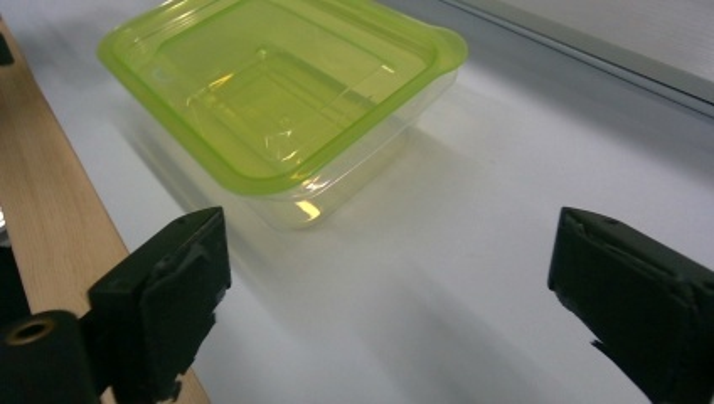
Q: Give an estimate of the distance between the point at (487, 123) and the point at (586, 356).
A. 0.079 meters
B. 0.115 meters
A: B
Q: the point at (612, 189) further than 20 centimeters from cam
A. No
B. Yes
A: A
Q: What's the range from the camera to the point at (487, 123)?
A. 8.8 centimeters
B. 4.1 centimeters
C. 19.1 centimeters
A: C
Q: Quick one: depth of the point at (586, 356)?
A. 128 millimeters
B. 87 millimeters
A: A
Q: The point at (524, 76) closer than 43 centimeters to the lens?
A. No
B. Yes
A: B
